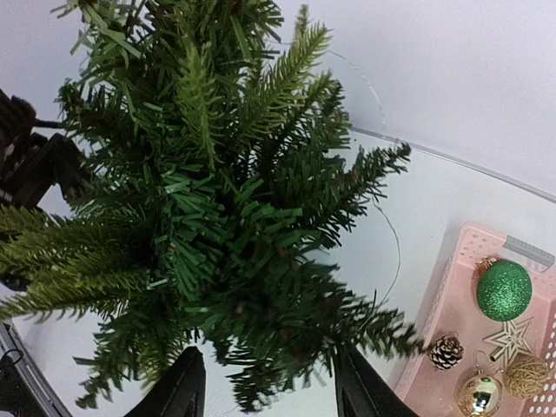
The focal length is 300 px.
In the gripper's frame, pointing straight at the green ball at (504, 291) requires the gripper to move down.
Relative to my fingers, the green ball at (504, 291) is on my right.
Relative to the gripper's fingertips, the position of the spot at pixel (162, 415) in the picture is lower.
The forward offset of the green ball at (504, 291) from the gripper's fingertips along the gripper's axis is 5.4in.
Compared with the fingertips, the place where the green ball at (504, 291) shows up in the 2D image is higher.
